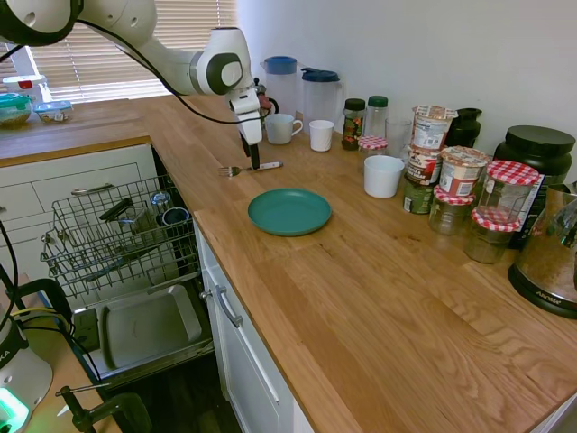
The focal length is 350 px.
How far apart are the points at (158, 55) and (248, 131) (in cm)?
24.8
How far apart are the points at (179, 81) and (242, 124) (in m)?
0.17
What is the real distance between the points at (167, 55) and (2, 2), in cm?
41.0
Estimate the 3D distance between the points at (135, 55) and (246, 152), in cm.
40.1
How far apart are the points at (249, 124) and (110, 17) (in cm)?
36.7
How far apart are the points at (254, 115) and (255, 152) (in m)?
0.11
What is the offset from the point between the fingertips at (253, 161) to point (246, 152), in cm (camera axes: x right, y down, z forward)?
-2.3, -3.0, 2.2
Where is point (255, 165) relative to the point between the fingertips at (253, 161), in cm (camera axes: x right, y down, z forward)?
0.9, 1.9, -4.5
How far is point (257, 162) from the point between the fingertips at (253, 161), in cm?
5.3
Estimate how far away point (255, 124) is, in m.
0.85
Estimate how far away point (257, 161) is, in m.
0.95
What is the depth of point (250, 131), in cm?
85.0
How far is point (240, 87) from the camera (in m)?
0.84
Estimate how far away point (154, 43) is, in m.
0.73
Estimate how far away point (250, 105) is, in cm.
83.0
